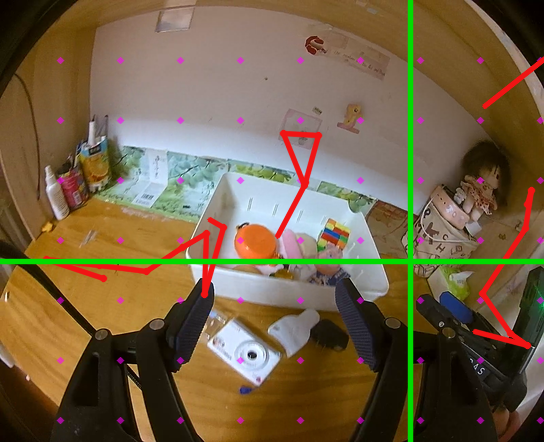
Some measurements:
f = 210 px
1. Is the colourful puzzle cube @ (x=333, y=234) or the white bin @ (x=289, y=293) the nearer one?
I'd say the white bin.
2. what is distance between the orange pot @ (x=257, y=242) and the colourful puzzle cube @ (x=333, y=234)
About 0.159 m.
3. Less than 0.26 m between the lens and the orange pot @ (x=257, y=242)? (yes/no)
No
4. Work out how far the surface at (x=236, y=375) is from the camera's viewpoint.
Roughly 0.229 m from the viewpoint.
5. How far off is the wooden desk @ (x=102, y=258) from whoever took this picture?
0.289 m or so.
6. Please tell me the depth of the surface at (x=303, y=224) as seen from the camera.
I'd estimate 0.492 m.
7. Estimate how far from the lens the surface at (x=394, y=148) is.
The camera is 0.392 m from the surface at (x=394, y=148).
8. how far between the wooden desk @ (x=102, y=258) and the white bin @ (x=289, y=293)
About 0.340 m apart.
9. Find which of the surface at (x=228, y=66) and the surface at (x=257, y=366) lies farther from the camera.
Probably the surface at (x=228, y=66).
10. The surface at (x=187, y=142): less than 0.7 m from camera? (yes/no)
Yes
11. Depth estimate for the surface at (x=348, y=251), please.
It's roughly 0.447 m from the lens.
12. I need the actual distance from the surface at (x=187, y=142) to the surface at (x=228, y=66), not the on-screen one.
Around 0.192 m.
